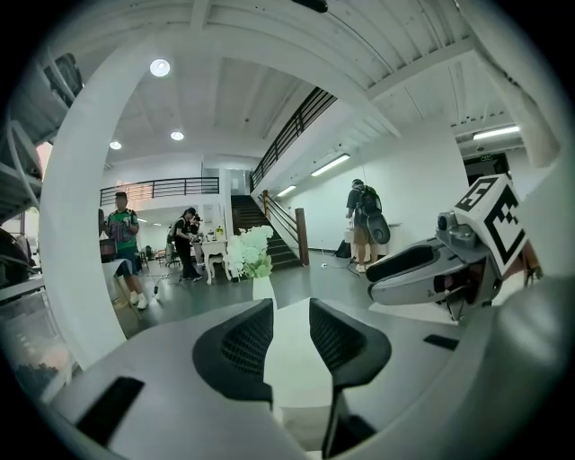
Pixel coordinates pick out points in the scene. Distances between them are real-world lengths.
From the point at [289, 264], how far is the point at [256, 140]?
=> 5.78 m
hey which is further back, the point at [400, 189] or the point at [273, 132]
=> the point at [273, 132]
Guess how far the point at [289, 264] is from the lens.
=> 2.87 m
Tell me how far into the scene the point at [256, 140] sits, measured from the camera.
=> 5.48 m
